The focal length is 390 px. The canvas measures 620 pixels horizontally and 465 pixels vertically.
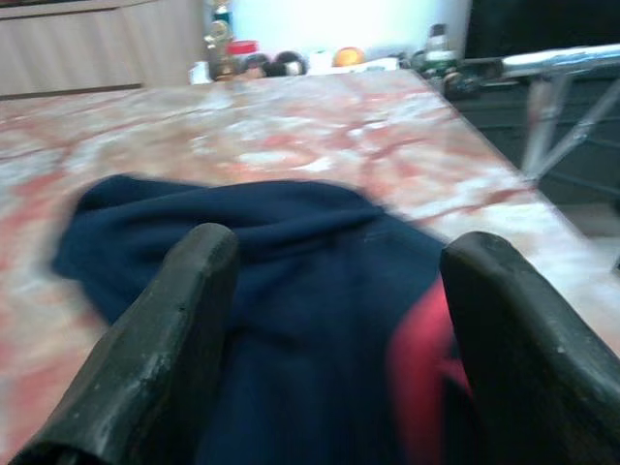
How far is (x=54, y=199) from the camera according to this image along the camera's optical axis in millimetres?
336

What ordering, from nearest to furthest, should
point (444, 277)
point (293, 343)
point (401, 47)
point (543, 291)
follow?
point (543, 291), point (444, 277), point (293, 343), point (401, 47)

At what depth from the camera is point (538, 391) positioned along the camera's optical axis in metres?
0.063

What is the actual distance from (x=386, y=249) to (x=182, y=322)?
13.1 cm

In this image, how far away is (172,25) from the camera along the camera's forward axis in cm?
83.2

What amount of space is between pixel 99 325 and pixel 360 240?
0.141m

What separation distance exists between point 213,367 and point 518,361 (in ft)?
0.189

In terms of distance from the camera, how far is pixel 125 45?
0.686 metres

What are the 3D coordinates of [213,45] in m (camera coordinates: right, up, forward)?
(-0.255, 0.489, 1.005)

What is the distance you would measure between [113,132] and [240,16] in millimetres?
728

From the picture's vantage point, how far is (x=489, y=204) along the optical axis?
282mm

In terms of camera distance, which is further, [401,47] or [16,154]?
[401,47]

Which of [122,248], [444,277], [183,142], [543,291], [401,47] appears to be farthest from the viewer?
[401,47]

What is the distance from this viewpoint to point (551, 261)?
22.5 centimetres

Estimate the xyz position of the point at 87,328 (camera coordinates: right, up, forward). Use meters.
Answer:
(-0.116, -0.049, 0.199)

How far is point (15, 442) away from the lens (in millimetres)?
157

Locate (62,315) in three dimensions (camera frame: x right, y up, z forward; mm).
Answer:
(-135, -44, 208)

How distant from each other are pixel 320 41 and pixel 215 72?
0.302 meters

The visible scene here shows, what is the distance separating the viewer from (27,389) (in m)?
0.176

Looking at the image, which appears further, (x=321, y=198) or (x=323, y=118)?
(x=323, y=118)

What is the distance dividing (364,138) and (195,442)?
1.208ft

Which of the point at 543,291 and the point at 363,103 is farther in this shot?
the point at 363,103

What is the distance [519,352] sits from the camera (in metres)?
0.067
